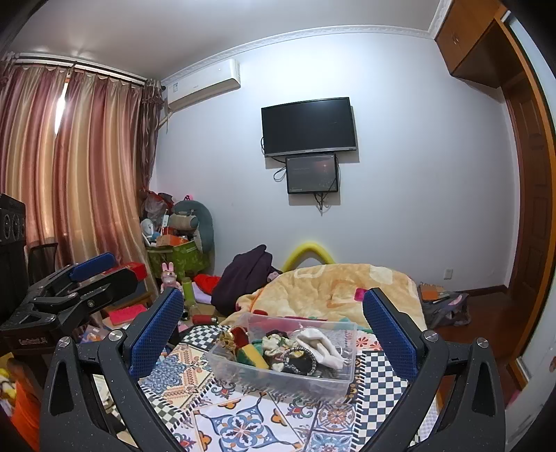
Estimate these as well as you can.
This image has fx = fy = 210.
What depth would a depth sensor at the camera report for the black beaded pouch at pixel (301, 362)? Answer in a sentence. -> The camera sees the black beaded pouch at pixel (301, 362) at a depth of 32.0cm.
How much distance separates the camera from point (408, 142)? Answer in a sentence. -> Measured from the camera, point (408, 142) is 132.1cm away.
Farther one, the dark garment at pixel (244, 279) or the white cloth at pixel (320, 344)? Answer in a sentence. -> Between the dark garment at pixel (244, 279) and the white cloth at pixel (320, 344), the one lying at greater depth is the dark garment.
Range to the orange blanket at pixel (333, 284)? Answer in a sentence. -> The photo places the orange blanket at pixel (333, 284) at a depth of 89.9cm.
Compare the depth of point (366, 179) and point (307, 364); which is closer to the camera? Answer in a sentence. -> Looking at point (366, 179) and point (307, 364), what sits nearer the lens is point (307, 364).
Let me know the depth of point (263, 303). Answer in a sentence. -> Point (263, 303) is at a depth of 87.9cm.
